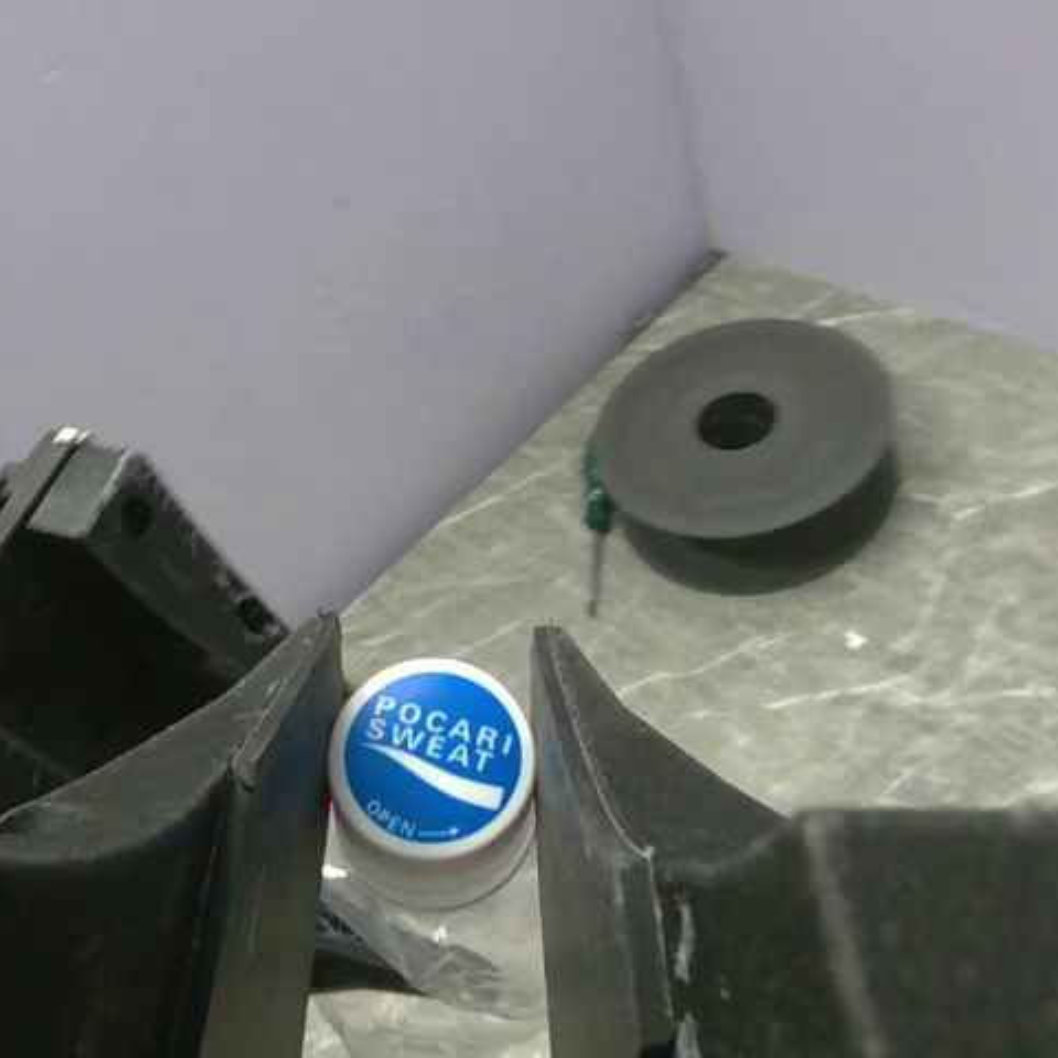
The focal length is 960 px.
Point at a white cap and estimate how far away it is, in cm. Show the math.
Location: (433, 739)
Edges: (432, 660), (432, 909)
Size in the image = 909 - 660 = 249 px
Actual size: about 3.4 cm
Distance = focal length * actual size / size in the image = 960 * 3.4 / 249 = 13.1 cm
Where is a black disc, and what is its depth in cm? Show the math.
Location: (746, 446)
Edges: (615, 502), (891, 410)
Size in the image = sqrt((891 - 615)^2 + (502 - 410)^2) = 291 px
Actual size: about 18.2 cm
Distance = focal length * actual size / size in the image = 960 * 18.2 / 291 = 60.0 cm
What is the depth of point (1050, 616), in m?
0.552
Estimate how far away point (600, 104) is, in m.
0.749
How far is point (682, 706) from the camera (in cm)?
60.3
